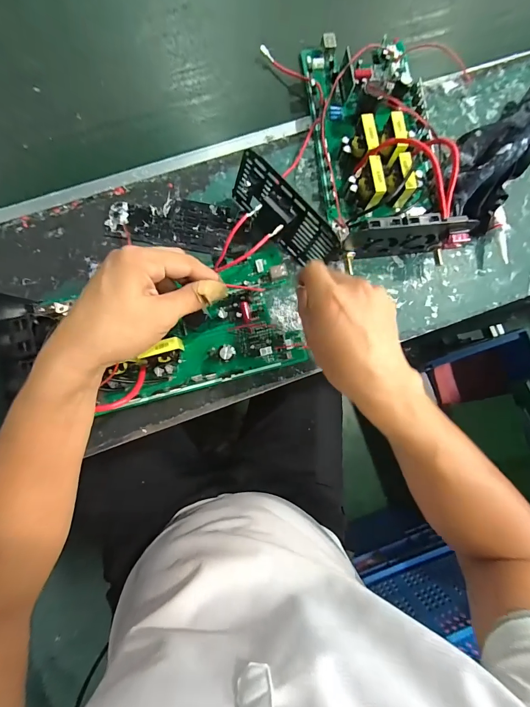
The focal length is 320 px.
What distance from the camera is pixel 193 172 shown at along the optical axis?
372mm

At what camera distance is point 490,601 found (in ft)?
0.878

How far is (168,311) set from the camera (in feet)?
0.788

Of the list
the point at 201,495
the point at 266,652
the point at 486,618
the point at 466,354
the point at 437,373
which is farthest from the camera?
the point at 437,373

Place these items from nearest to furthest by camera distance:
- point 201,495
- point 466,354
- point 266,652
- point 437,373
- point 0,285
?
point 266,652
point 0,285
point 201,495
point 466,354
point 437,373

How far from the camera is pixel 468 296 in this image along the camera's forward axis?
0.379m

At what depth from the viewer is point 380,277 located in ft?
1.239

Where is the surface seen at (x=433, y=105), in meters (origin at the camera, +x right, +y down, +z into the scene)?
(0.204, -0.300, 0.391)

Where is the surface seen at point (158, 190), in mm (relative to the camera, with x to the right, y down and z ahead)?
(-121, -185, 367)

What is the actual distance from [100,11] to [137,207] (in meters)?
0.502

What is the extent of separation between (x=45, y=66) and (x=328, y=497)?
0.780 metres

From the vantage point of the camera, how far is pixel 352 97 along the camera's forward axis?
38.0 centimetres

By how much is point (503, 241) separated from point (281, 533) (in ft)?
1.363

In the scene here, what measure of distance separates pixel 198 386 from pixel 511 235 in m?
0.411

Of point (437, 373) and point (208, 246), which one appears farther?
point (437, 373)

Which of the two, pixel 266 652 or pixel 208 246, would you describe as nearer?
pixel 266 652

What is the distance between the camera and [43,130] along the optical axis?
497 millimetres

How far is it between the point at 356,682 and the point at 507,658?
0.112m

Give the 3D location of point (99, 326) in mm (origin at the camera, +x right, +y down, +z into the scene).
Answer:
(-108, -17, 211)

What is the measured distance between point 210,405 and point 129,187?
26.4 cm

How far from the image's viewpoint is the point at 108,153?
0.582 m

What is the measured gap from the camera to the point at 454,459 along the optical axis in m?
0.269

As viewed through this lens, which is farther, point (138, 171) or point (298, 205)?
point (138, 171)
